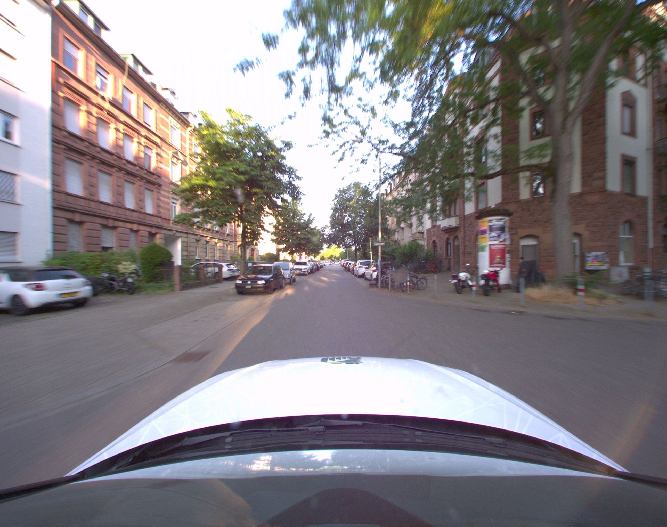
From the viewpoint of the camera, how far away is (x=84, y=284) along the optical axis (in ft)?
29.3

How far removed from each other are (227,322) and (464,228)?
2185 centimetres

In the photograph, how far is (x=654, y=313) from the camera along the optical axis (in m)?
7.30

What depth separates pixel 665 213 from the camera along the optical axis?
15.9 metres

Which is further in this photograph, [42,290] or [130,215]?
[130,215]

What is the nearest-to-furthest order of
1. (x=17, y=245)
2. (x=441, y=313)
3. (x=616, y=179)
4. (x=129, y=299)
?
(x=441, y=313) → (x=129, y=299) → (x=17, y=245) → (x=616, y=179)

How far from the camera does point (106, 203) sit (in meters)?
17.0

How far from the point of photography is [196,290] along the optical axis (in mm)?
14048

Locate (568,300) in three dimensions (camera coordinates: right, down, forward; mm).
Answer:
(8618, 1335, 9017)

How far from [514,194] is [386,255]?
15.9 m

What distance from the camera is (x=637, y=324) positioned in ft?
19.8

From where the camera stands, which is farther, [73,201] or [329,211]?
[329,211]

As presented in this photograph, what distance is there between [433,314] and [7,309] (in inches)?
503

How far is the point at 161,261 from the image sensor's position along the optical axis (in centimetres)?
1395

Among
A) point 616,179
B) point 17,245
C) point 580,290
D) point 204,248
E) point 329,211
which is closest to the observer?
point 580,290

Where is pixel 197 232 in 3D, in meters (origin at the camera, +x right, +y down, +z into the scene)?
(-14.86, -3.36, 27.71)

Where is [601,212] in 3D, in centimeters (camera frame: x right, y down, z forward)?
(1577, -294, 1439)

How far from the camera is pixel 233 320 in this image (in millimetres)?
7124

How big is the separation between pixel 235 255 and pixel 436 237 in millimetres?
28448

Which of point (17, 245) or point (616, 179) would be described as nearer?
point (17, 245)

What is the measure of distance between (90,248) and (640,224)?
114ft

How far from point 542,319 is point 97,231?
2303 cm

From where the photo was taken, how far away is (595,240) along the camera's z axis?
14.6m
